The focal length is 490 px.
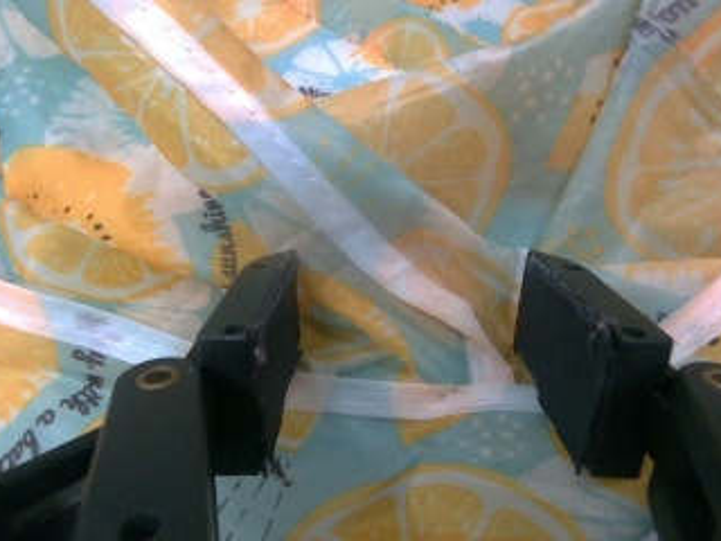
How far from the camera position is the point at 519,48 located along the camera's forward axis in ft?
0.455

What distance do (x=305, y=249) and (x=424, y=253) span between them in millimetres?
32

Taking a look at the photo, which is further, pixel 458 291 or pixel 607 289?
pixel 458 291

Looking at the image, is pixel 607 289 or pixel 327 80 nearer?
pixel 607 289

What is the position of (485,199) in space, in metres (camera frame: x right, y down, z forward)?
(0.036, -0.021, 0.142)

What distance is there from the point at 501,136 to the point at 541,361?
0.068 meters

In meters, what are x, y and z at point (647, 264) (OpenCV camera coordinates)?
(0.076, -0.002, 0.129)

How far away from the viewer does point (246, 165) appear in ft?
0.423

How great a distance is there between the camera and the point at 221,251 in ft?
0.432

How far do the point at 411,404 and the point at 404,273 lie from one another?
0.035 metres

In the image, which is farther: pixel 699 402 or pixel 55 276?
pixel 55 276

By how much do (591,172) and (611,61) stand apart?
0.041 m

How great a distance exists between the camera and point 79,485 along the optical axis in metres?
0.065

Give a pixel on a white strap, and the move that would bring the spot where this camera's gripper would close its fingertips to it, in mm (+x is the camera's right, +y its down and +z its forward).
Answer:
(413, 397), offset (6, 28, 18)

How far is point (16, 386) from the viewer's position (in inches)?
4.22

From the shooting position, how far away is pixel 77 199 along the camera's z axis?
0.130m

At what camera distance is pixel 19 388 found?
106 mm

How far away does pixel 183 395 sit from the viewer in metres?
0.060
